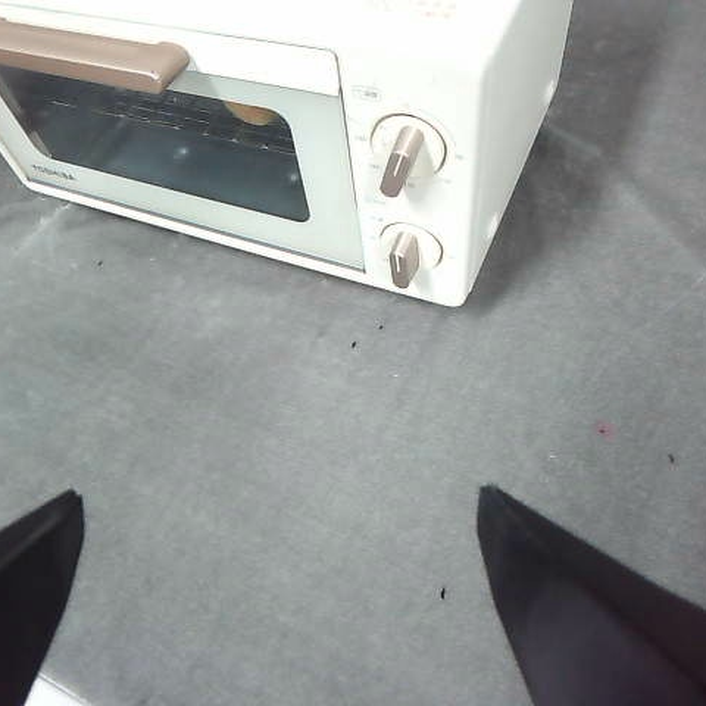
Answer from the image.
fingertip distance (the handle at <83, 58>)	12 in.
